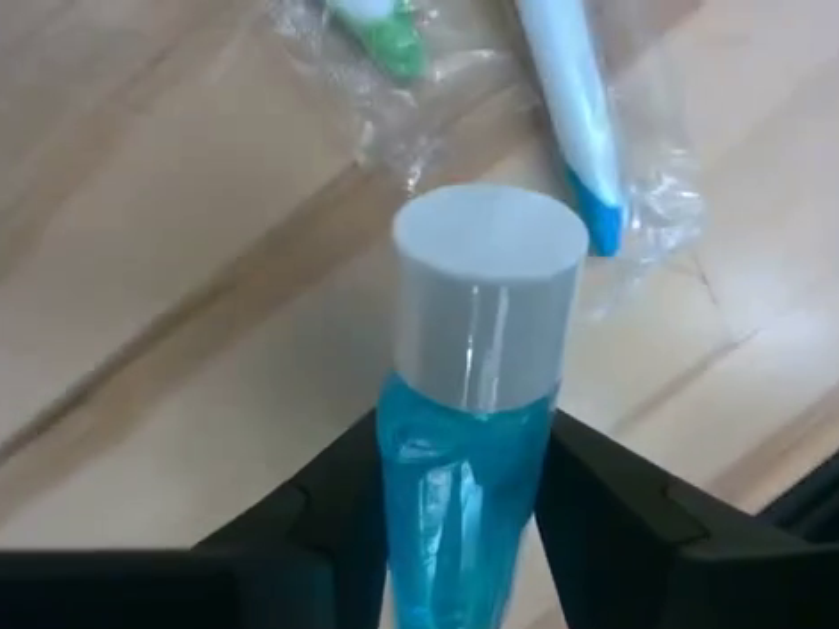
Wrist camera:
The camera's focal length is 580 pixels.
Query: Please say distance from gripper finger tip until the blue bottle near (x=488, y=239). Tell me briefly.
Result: About 47 millimeters straight-line.
